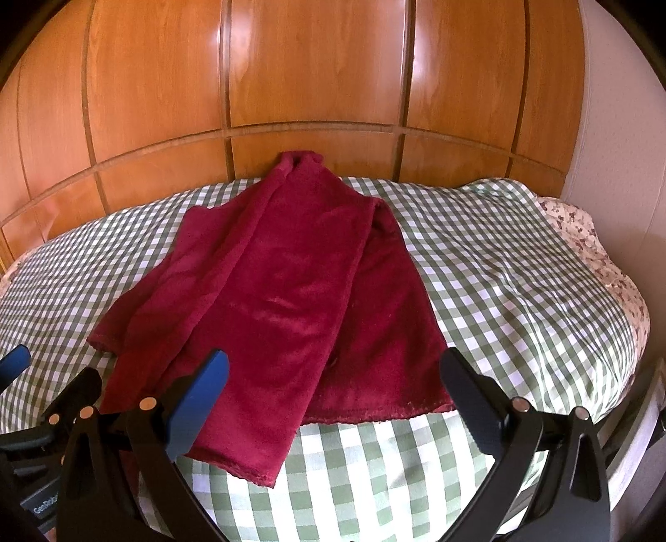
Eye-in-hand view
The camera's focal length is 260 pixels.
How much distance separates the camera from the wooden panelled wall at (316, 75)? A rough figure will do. Around 449 mm.
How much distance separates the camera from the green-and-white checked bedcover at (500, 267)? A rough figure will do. It's about 367 mm away.
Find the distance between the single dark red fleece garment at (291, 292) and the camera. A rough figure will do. I'd estimate 287 mm.
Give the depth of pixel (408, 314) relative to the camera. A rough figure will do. That's 278 mm.
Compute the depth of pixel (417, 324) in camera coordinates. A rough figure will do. Roughly 263 mm from the viewpoint.
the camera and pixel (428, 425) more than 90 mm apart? yes
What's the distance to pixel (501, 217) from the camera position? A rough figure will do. Depth: 496 mm.
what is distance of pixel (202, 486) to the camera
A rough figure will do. That's 131 mm.
